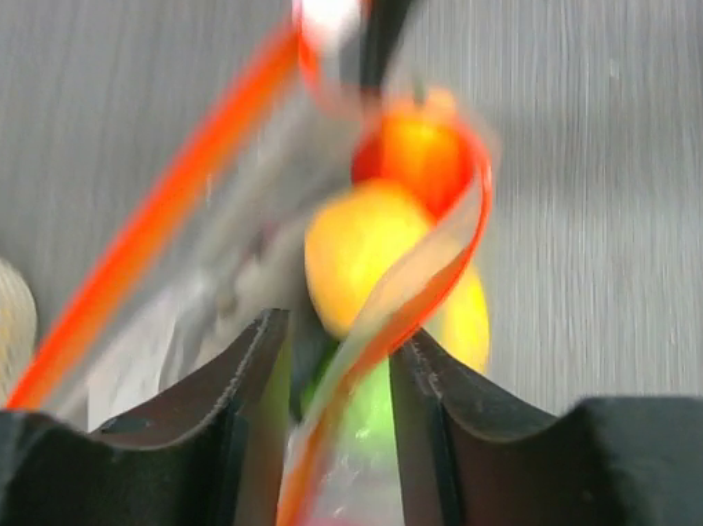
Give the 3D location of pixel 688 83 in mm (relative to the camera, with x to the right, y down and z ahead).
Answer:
(244, -130, 387)

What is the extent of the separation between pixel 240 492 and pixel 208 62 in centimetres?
38.3

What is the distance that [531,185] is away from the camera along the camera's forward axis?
0.379 metres

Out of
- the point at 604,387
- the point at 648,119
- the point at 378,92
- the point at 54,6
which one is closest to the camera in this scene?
the point at 378,92

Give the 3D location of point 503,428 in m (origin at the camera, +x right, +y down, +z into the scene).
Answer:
(0.020, 0.022, 0.071)

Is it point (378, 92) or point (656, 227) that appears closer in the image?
point (378, 92)

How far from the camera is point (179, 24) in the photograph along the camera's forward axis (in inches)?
16.12

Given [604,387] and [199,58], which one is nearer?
[604,387]

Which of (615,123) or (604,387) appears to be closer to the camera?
(604,387)

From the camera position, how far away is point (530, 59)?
394 millimetres

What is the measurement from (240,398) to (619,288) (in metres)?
0.342

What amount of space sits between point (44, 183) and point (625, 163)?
0.418 metres

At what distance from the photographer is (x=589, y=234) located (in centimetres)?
37.1

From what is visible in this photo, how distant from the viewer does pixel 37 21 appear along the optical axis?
0.415 m

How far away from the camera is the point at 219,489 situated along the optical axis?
0.220ft

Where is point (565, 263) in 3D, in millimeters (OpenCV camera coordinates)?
(146, 0, 369)

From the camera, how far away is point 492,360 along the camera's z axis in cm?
36.0

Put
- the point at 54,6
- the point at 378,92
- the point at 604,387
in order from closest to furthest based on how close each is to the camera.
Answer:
1. the point at 378,92
2. the point at 604,387
3. the point at 54,6

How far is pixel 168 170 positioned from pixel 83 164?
65 millimetres

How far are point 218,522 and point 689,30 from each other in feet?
1.535

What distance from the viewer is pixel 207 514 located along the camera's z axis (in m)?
0.061

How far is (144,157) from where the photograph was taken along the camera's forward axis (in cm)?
39.3

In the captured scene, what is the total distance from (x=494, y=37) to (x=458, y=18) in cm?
3.1
